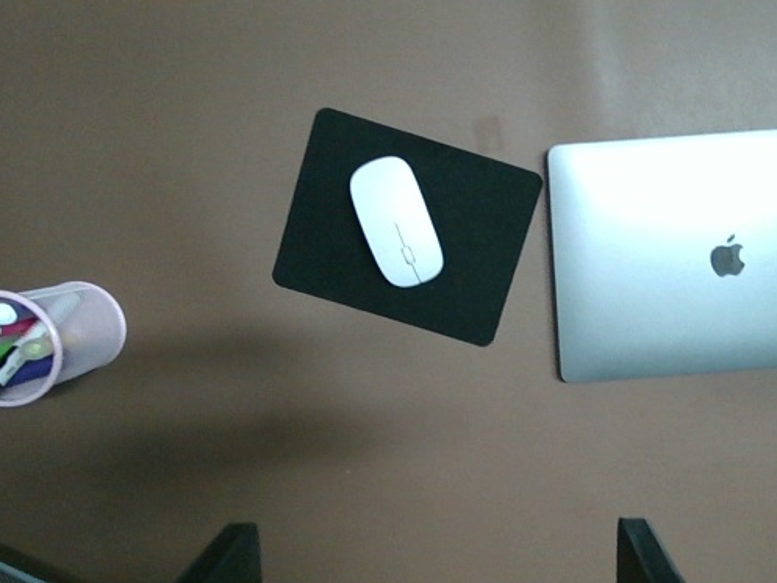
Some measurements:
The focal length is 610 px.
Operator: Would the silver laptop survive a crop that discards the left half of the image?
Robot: Yes.
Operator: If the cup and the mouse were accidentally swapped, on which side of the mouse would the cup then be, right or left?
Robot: Right.
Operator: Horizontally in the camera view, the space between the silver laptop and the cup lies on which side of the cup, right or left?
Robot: Right.
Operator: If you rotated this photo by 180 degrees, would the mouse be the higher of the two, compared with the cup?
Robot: No.
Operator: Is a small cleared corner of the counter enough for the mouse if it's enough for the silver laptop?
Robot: Yes.
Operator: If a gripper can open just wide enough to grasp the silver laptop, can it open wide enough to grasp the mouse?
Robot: Yes.
